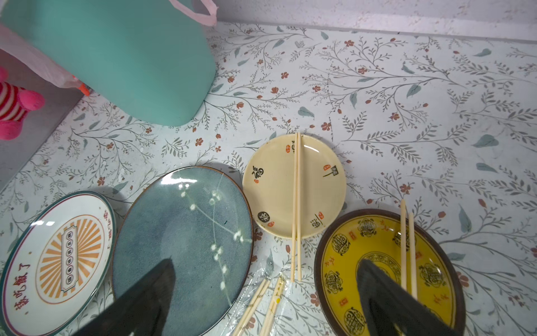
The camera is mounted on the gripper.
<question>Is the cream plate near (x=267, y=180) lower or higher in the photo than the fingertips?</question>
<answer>Higher</answer>
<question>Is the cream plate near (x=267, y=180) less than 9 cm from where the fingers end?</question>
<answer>No</answer>
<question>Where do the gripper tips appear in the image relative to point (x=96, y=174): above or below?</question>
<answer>Below</answer>
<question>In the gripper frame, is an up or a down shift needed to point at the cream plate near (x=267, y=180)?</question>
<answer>Down</answer>
